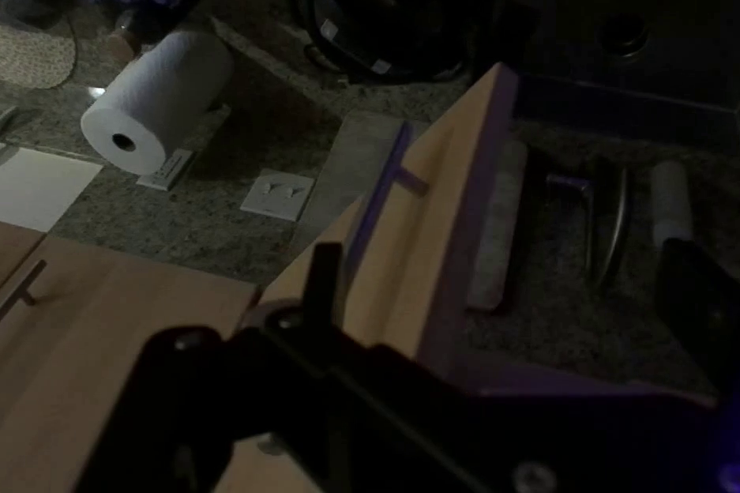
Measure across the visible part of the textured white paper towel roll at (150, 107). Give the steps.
Real size ≈ 31.9 cm
Edge pixels: (106, 158), (214, 36)
Size in pixels = √((214 - 106)² + (158 - 36)²) = 163 px
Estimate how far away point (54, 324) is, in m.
0.613
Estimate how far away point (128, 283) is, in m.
0.650
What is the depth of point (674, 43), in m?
1.103
